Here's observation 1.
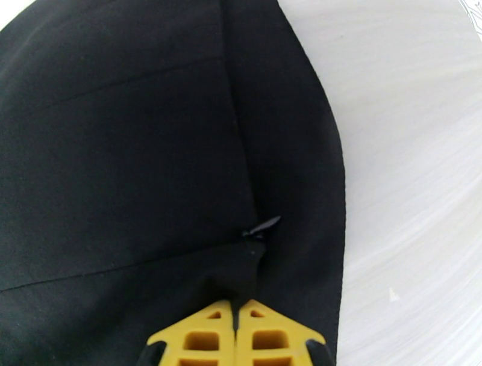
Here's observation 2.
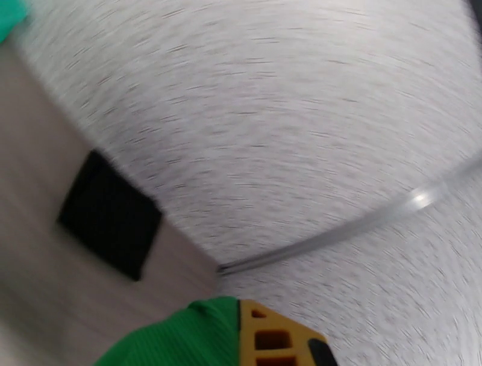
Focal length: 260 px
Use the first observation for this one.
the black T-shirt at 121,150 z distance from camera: 4 inches
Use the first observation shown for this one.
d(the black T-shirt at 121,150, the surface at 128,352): 4 inches
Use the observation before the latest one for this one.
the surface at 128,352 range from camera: 4 inches
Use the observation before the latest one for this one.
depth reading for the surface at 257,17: 4 inches
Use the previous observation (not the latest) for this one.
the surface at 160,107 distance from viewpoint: 4 inches
